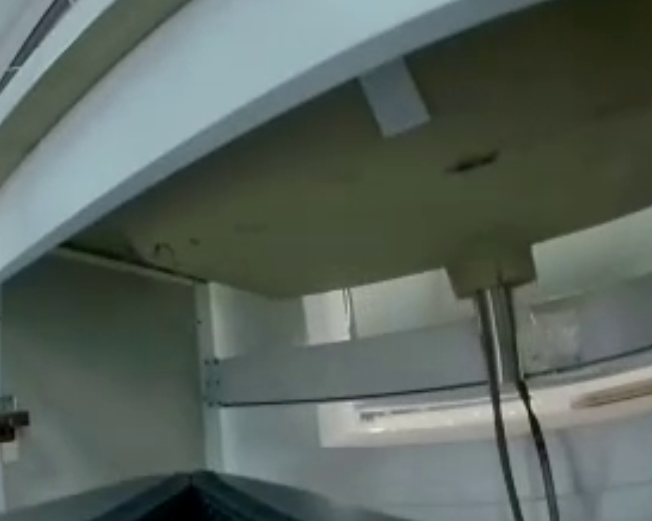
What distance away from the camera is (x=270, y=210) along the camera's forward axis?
22.8cm

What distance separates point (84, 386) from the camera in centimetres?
36.0

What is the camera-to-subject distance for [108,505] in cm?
6.8

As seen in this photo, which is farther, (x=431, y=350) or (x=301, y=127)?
(x=431, y=350)

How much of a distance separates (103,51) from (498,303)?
1.164ft

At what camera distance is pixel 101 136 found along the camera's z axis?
0.564ft

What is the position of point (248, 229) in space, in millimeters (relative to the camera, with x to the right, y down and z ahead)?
(-51, -21, 240)

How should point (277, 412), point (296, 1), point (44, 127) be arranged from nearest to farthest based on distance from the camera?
point (296, 1), point (44, 127), point (277, 412)

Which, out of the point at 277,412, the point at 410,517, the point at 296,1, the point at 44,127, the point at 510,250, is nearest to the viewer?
the point at 296,1

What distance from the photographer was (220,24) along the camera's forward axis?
0.15 meters

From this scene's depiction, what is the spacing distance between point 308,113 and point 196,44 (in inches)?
2.57

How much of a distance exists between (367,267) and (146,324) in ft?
1.15

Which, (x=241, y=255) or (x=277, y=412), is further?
(x=277, y=412)

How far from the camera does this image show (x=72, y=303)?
37.5 cm

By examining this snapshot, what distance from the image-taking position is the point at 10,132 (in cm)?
19.0

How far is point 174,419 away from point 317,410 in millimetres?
231

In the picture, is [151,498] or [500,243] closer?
[151,498]

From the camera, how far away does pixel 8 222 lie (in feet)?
0.69

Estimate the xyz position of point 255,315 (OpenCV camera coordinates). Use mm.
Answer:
(-122, 98, 635)

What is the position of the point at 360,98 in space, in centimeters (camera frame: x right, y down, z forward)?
(2.0, -8.1, 18.4)

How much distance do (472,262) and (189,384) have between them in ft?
1.52

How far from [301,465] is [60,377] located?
411mm

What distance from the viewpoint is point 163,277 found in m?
0.56
